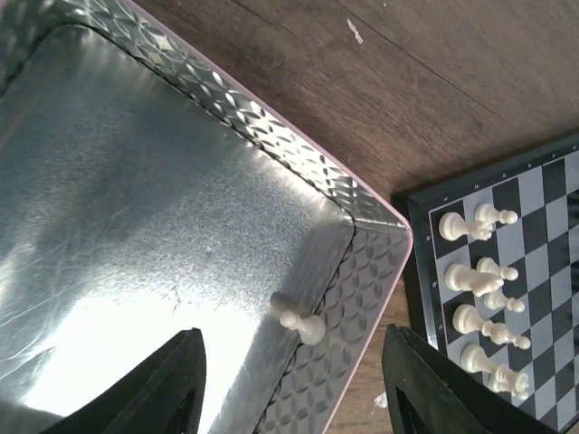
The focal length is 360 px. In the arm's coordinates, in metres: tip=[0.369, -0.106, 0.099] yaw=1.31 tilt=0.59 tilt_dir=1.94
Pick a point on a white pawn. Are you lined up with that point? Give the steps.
White pawn: pixel (310, 327)
Where the gripper would land: (208, 276)
Gap right in the image ≈ 0.050 m
Gap up in the image ≈ -0.031 m
Image right, in the arm's axes = (cos(yaw), sin(yaw)) = (cos(1.31), sin(1.31)) = (0.258, 0.966)
Image up, in the arm's axes = (-sin(yaw), cos(yaw)) = (-0.966, 0.258)
Move = gap right × image right + gap up × image up = 0.050 × (0.258, 0.966) + (-0.031) × (-0.966, 0.258) = (0.043, 0.040) m
Target = tip + move = (0.369, -0.106) + (0.043, 0.040) = (0.412, -0.066) m
Distance to move = √(0.043² + 0.040²) = 0.059 m
Lined up (within 0.02 m)? 0.059 ≥ 0.02, so no
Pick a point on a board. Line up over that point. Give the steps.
Board: pixel (534, 183)
Where the gripper would land: (208, 276)
Gap right in the image ≈ 0.249 m
Gap up in the image ≈ 0.044 m
Image right, in the arm's axes = (cos(yaw), sin(yaw)) = (cos(1.31), sin(1.31)) = (0.258, 0.966)
Image up, in the arm's axes = (-sin(yaw), cos(yaw)) = (-0.966, 0.258)
Move = gap right × image right + gap up × image up = 0.249 × (0.258, 0.966) + 0.044 × (-0.966, 0.258) = (0.022, 0.252) m
Target = tip + move = (0.369, -0.106) + (0.022, 0.252) = (0.391, 0.146) m
Distance to move = √(0.022² + 0.252²) = 0.253 m
Lined up before moving (within 0.02 m)? 0.253 ≥ 0.02, so no
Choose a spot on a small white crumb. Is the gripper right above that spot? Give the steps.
Small white crumb: pixel (350, 24)
Where the gripper would land: (208, 276)
Gap right in the image ≈ 0.085 m
Gap up in the image ≈ 0.134 m
Image right, in the arm's axes = (cos(yaw), sin(yaw)) = (cos(1.31), sin(1.31)) = (0.258, 0.966)
Image up, in the arm's axes = (-sin(yaw), cos(yaw)) = (-0.966, 0.258)
Move = gap right × image right + gap up × image up = 0.085 × (0.258, 0.966) + 0.134 × (-0.966, 0.258) = (-0.108, 0.117) m
Target = tip + move = (0.369, -0.106) + (-0.108, 0.117) = (0.261, 0.011) m
Distance to move = √((-0.108)² + 0.117²) = 0.159 m
Lined up (within 0.02 m)? 0.159 ≥ 0.02, so no
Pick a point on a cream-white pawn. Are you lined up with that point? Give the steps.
Cream-white pawn: pixel (453, 226)
Where the gripper would land: (208, 276)
Gap right in the image ≈ 0.148 m
Gap up in the image ≈ 0.017 m
Image right, in the arm's axes = (cos(yaw), sin(yaw)) = (cos(1.31), sin(1.31)) = (0.258, 0.966)
Image up, in the arm's axes = (-sin(yaw), cos(yaw)) = (-0.966, 0.258)
Move = gap right × image right + gap up × image up = 0.148 × (0.258, 0.966) + 0.017 × (-0.966, 0.258) = (0.022, 0.147) m
Target = tip + move = (0.369, -0.106) + (0.022, 0.147) = (0.391, 0.041) m
Distance to move = √(0.022² + 0.147²) = 0.149 m
Lined up (within 0.02 m)? 0.149 ≥ 0.02, so no
